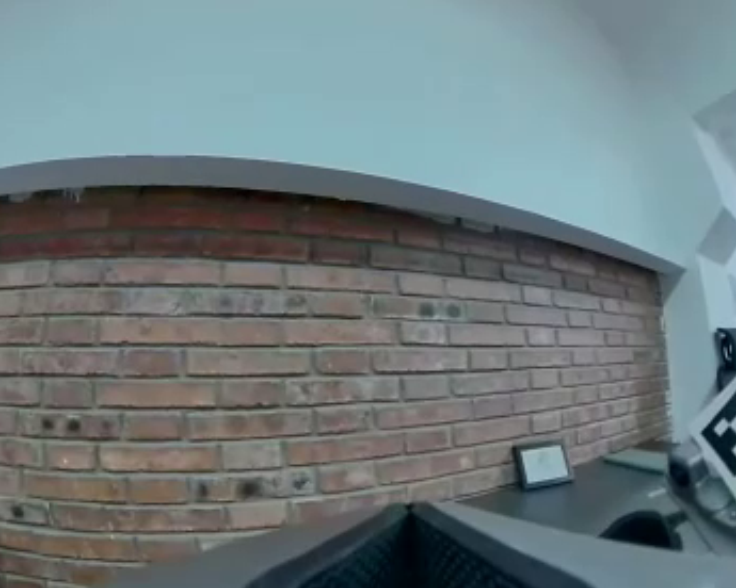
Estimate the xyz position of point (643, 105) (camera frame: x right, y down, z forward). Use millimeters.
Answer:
(1251, -937, 1115)

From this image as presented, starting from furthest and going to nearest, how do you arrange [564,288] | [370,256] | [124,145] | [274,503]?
[564,288]
[370,256]
[274,503]
[124,145]

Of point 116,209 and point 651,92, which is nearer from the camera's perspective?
point 116,209

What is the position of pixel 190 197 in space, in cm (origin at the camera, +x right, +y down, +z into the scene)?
(-35.1, -19.8, 60.1)

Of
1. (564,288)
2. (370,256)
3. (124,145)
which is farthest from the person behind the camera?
(564,288)

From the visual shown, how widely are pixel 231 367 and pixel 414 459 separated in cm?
41.0

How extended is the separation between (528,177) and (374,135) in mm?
377

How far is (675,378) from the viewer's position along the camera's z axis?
2.991 ft

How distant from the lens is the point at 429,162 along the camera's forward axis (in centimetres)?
61.7

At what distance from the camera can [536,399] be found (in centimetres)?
72.9

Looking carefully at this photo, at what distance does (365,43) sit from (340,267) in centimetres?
52.0

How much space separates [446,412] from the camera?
0.65 meters

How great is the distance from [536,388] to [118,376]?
0.93 meters

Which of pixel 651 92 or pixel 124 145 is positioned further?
pixel 651 92

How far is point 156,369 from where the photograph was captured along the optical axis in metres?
0.52

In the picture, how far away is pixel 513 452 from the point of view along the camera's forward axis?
67.1cm

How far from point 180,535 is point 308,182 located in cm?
70.0

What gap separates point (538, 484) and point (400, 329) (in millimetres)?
501

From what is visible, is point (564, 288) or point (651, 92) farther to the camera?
point (651, 92)

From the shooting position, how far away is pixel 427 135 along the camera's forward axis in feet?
2.08

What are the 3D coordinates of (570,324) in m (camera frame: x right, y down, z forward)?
(0.583, 0.078, 0.821)

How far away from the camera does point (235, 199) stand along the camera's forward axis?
626mm

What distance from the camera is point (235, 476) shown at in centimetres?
51.0
